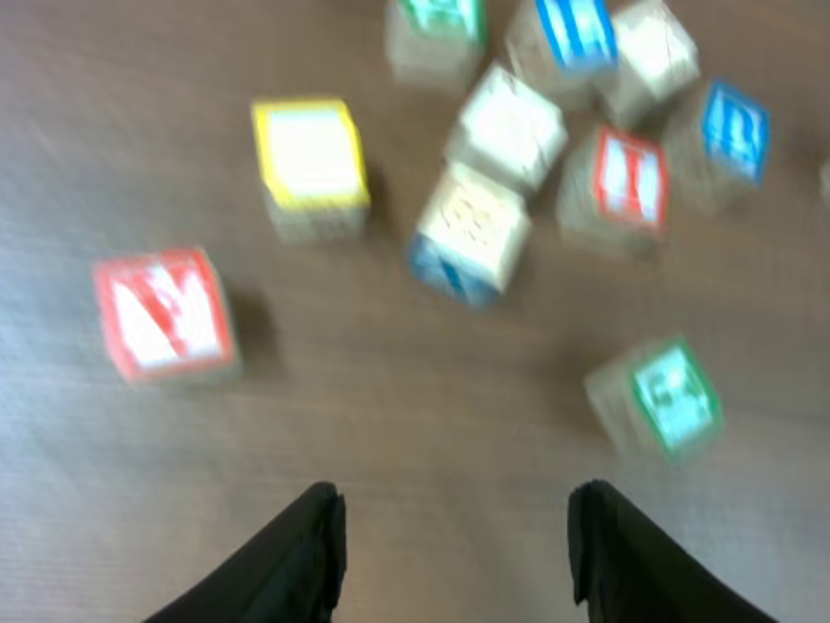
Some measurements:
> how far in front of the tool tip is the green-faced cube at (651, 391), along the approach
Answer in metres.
That'd be 0.091 metres.
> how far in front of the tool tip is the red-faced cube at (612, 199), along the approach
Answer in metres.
That'd be 0.136 metres.
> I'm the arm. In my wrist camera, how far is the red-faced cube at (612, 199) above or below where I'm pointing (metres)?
It's 0.018 metres up.
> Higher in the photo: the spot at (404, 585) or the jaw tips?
In the photo, the jaw tips appear higher than the spot at (404, 585).
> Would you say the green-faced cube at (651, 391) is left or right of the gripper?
From what I can see, right.
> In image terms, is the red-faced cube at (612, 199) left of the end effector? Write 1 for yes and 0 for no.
0
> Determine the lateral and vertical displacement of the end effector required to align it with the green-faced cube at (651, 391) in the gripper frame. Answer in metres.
Shift 0.064 metres right and 0.037 metres down.
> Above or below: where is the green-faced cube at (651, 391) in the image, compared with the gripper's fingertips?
The green-faced cube at (651, 391) appears above the gripper's fingertips in the image.
